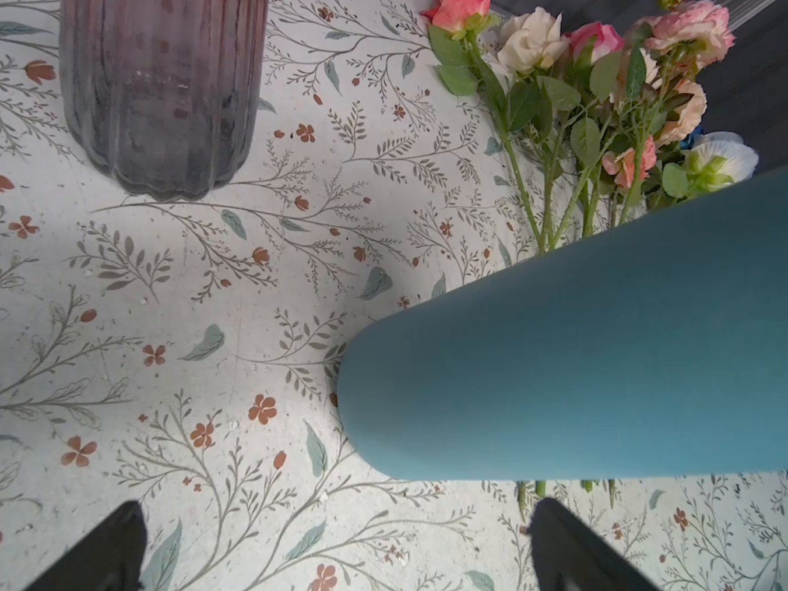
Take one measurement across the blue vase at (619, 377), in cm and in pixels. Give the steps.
True size ≈ 7.6 cm
Edge pixels: (612, 230), (625, 477)
Apparent size = √((625 - 612)² + (477 - 230)²) = 247 px
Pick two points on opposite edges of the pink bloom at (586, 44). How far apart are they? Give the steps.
True size ≈ 4.9 cm
Edge pixels: (571, 52), (615, 31)
Apparent size = √((615 - 571)² + (52 - 31)²) = 49 px
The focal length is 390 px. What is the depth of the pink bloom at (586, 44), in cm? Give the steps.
Depth = focal length × true size / apparent size = 390 × 4.9 / 49 = 39.0 cm
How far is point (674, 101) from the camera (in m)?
0.429
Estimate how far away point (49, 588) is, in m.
0.067
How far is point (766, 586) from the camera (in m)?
0.394
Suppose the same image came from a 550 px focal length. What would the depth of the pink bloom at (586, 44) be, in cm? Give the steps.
Depth = focal length × true size / apparent size = 550 × 4.9 / 49 = 55.0 cm
